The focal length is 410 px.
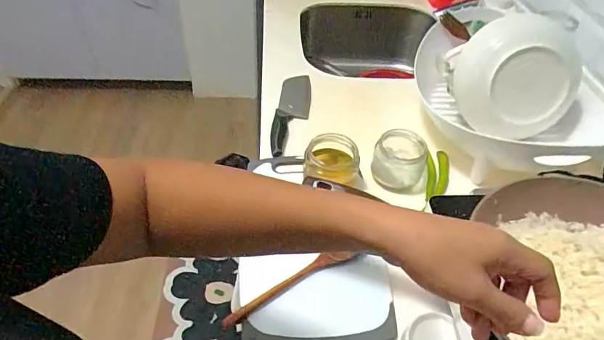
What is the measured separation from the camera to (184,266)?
58.99 inches

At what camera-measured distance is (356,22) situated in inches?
50.83

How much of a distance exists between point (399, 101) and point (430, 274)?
666 mm

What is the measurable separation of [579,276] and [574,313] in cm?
4.7

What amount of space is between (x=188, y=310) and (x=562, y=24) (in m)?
1.31

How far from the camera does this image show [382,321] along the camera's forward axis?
1.622 ft

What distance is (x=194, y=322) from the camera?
137.7 centimetres

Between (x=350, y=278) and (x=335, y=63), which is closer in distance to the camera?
(x=350, y=278)

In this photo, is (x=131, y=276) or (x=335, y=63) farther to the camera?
(x=131, y=276)

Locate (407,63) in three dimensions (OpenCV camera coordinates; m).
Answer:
(0.323, -0.325, 1.257)

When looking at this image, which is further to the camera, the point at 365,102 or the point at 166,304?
the point at 166,304

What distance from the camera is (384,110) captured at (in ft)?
2.98

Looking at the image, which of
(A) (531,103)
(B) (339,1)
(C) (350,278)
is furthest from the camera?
(B) (339,1)

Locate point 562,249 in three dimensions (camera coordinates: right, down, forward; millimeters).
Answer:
(306, 93, 482)

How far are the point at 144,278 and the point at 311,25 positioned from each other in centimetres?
105.4

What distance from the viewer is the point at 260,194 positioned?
0.32 m

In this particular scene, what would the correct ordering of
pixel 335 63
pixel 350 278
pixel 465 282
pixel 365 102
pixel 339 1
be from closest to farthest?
pixel 465 282, pixel 350 278, pixel 365 102, pixel 339 1, pixel 335 63

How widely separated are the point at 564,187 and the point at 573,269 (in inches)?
4.77

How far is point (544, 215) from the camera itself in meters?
0.54

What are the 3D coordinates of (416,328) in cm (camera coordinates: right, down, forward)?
(13.2, 18.3, 47.6)

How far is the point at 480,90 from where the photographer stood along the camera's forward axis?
0.70 meters

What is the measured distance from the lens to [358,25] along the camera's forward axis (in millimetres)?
1310

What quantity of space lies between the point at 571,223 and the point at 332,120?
53.7 centimetres
